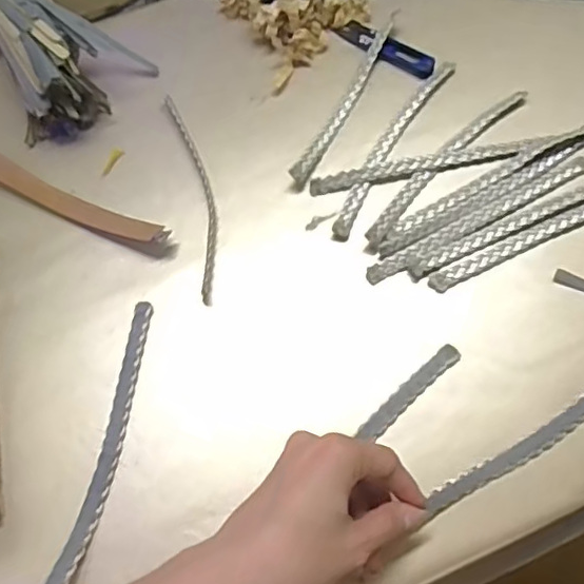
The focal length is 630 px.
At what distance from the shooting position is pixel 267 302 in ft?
1.457

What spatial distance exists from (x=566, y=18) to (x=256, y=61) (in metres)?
0.271

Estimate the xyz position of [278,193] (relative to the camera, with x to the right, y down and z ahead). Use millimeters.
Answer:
(-10, -75, 480)

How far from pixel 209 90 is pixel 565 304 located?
322mm

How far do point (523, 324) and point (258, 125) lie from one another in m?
0.255

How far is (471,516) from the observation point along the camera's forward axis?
0.376 m

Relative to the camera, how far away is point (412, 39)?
1.745 feet

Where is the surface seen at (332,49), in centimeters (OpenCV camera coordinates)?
(3.5, -20.8, 53.8)

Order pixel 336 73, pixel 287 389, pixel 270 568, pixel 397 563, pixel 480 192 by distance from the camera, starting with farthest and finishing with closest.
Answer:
1. pixel 336 73
2. pixel 480 192
3. pixel 287 389
4. pixel 397 563
5. pixel 270 568

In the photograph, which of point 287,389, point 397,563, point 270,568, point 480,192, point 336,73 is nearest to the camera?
point 270,568

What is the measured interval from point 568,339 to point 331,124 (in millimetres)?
239

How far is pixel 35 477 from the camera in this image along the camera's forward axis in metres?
0.396

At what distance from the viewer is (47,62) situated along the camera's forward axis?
47.8 cm

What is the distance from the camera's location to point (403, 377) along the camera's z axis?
41.6 cm

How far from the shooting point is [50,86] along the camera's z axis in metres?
0.467

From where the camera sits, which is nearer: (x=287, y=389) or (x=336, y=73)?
(x=287, y=389)

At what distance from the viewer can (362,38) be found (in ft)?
1.758

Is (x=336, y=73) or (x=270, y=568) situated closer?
(x=270, y=568)

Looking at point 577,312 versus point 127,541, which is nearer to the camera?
point 127,541

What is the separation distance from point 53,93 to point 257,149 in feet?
0.521

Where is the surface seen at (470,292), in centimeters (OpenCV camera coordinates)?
(12.4, 0.0, 43.7)

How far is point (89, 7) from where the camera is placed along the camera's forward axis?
0.561 metres

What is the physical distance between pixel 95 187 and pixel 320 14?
24.2cm
